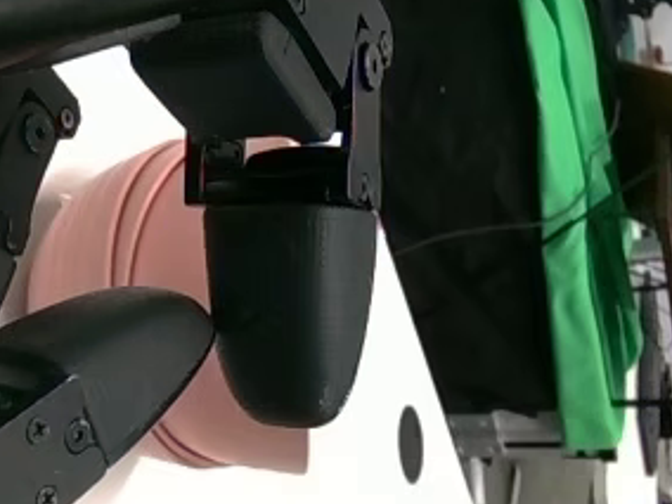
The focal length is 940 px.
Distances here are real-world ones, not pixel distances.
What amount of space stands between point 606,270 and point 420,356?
1.579 ft

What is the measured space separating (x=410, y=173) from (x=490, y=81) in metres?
0.13

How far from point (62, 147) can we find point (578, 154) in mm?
768

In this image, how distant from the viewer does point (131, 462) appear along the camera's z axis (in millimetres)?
381

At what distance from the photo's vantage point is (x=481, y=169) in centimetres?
100.7

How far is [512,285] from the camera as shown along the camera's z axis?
1075mm

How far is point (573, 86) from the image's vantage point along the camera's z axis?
40.00 inches

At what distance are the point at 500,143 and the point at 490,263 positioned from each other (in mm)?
148

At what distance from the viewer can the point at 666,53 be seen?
2065mm

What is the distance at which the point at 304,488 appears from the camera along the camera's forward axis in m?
0.54

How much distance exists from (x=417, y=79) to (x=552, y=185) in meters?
0.18

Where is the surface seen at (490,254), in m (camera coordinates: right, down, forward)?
(0.170, 0.002, 1.059)

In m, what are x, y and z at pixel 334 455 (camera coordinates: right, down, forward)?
(-0.002, 0.127, 0.592)

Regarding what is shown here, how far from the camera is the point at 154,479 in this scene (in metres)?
0.40

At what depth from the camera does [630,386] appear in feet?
4.12

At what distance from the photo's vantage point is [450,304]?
110.3 cm

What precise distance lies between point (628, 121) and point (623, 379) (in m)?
0.35

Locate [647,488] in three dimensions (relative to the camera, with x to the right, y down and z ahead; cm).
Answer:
(50.7, 38.8, 159.2)
